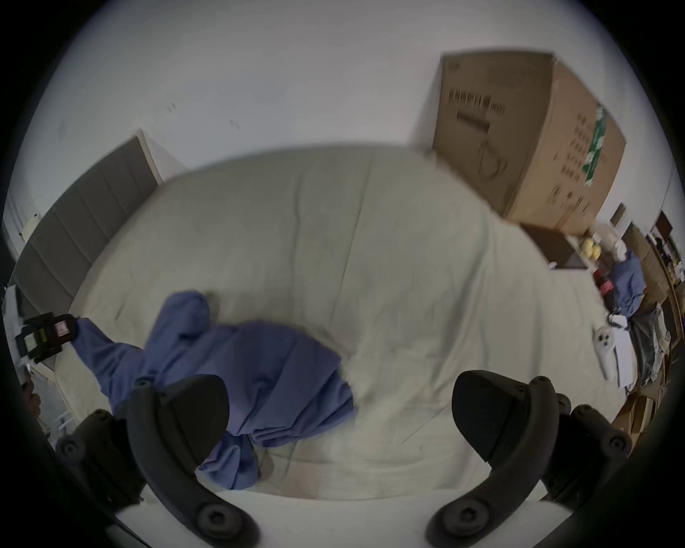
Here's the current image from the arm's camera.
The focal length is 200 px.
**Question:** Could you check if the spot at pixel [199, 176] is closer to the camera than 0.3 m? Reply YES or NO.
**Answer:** NO

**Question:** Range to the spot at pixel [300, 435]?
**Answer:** 0.170 m

